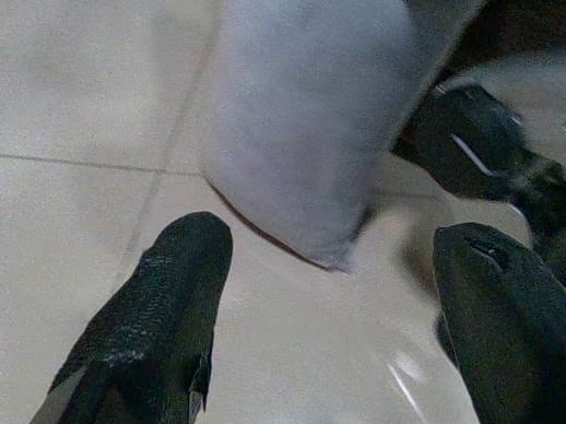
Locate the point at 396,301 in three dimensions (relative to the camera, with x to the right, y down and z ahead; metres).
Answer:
(0.148, 0.116, 0.584)

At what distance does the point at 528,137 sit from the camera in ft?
0.937

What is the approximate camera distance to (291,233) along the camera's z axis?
1.913 ft

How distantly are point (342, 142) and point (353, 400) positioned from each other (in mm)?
303

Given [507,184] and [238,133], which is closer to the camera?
[507,184]

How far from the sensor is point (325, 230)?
22.56 inches

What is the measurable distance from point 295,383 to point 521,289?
0.508 m

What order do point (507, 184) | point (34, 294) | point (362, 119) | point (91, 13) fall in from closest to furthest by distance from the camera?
point (507, 184) < point (362, 119) < point (34, 294) < point (91, 13)

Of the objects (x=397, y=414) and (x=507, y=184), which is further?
(x=397, y=414)

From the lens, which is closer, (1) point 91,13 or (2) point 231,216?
(2) point 231,216

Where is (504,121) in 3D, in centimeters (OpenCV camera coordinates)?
(14.6, -5.9, 28.9)

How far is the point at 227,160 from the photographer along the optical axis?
0.565m

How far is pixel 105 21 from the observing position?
34.54 inches

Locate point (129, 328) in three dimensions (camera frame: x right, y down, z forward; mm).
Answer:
(-21, 16, 62)

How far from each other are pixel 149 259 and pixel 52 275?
24.36 inches

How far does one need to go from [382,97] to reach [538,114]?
158 millimetres

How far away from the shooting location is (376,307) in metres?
0.581

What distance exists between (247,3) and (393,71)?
14.8 cm

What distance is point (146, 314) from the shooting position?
6.4cm

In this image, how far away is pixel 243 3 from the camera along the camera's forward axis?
41.1 centimetres

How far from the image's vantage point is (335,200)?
0.531m

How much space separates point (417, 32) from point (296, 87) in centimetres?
12.3

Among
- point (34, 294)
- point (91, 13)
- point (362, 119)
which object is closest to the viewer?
point (362, 119)
